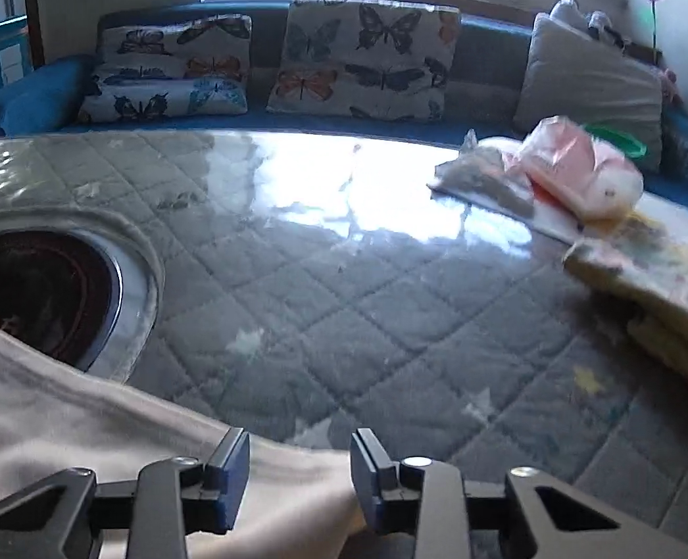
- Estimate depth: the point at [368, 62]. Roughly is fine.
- Somewhere near 161 cm.
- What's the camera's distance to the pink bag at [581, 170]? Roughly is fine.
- 42 cm, roughly.
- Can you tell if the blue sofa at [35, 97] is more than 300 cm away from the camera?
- No
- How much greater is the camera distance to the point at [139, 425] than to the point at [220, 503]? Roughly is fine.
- It's 11 cm farther away.
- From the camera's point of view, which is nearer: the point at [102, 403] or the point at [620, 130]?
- The point at [102, 403] is nearer.
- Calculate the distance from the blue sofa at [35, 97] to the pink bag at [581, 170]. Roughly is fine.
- About 158 cm.
